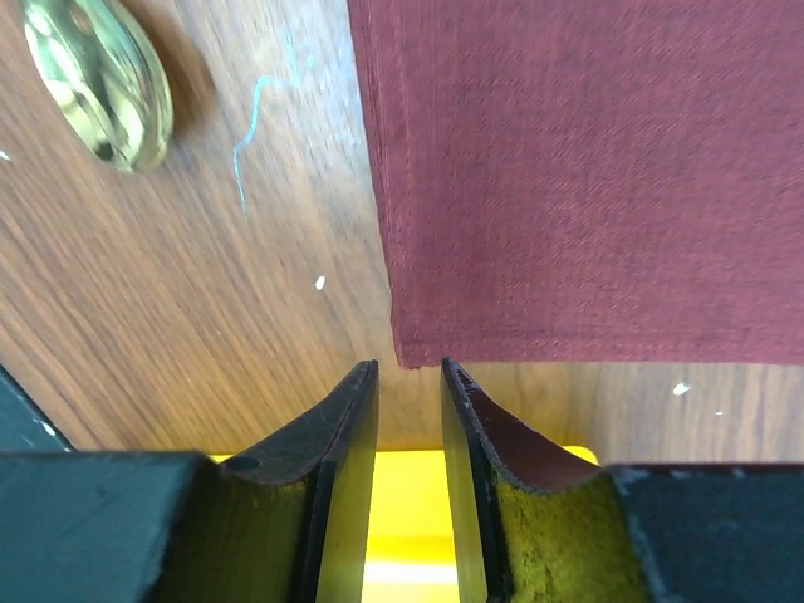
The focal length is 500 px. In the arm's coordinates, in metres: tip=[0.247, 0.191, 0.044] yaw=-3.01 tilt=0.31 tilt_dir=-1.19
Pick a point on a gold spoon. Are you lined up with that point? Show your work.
Gold spoon: pixel (96, 59)
Spot straight below the gripper: (415, 310)
Error right in the image ≈ -0.083 m
Error up in the image ≈ 0.082 m
Image right, in the arm's axes = (cos(yaw), sin(yaw)) = (cos(-3.01), sin(-3.01)) = (-0.991, -0.131)
Image up, in the arm's axes = (-sin(yaw), cos(yaw)) = (0.131, -0.991)
Move = error right * image right + error up * image up = -0.083 * (-0.991, -0.131) + 0.082 * (0.131, -0.991) = (0.093, -0.070) m
Target = tip + move = (0.247, 0.191) + (0.093, -0.070) = (0.340, 0.121) m
Distance to move = sqrt(0.093^2 + (-0.070)^2) = 0.116 m
Lined up (within 0.02 m)? 0.116 >= 0.02, so no
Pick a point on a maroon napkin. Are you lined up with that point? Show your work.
Maroon napkin: pixel (587, 162)
Spot straight below the gripper: (415, 310)
Error right in the image ≈ 0.050 m
Error up in the image ≈ 0.055 m
Image right, in the arm's axes = (cos(yaw), sin(yaw)) = (cos(-3.01), sin(-3.01)) = (-0.991, -0.131)
Image up, in the arm's axes = (-sin(yaw), cos(yaw)) = (0.131, -0.991)
Move = error right * image right + error up * image up = 0.050 * (-0.991, -0.131) + 0.055 * (0.131, -0.991) = (-0.042, -0.061) m
Target = tip + move = (0.247, 0.191) + (-0.042, -0.061) = (0.205, 0.130) m
Distance to move = sqrt((-0.042)^2 + (-0.061)^2) = 0.074 m
Lined up (within 0.02 m)? 0.074 >= 0.02, so no
